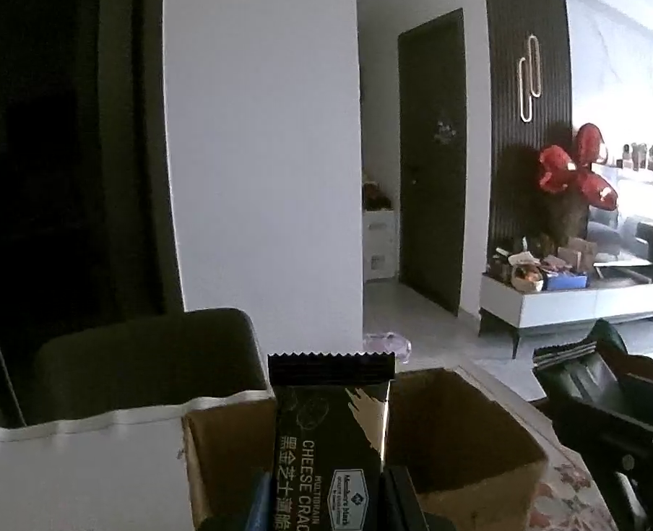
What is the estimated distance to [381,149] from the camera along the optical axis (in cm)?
381.4

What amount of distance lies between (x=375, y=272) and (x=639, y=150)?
2.394 meters

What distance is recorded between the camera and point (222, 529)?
0.081 metres

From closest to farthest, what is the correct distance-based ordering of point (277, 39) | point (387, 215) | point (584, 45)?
point (277, 39)
point (584, 45)
point (387, 215)

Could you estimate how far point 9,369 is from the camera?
1.300 meters

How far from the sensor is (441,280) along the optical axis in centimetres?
310.9

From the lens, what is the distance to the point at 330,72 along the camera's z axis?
131.6cm

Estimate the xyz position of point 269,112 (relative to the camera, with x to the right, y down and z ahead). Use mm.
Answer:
(-169, -472, 1291)

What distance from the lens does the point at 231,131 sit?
1.268 metres

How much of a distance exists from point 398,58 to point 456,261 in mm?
1756

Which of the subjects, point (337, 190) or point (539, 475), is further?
point (337, 190)

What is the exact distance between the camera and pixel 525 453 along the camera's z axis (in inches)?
10.73

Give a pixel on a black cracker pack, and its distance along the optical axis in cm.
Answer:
(326,505), 10.2 cm

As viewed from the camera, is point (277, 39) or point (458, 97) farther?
point (458, 97)

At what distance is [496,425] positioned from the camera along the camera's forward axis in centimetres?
31.0

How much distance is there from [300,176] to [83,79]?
31.86 inches

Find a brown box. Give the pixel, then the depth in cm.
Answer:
(446, 446), 37.4 cm

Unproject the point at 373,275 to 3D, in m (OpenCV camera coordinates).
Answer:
(0.394, 0.081, 3.713)

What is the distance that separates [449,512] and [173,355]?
1.711 feet
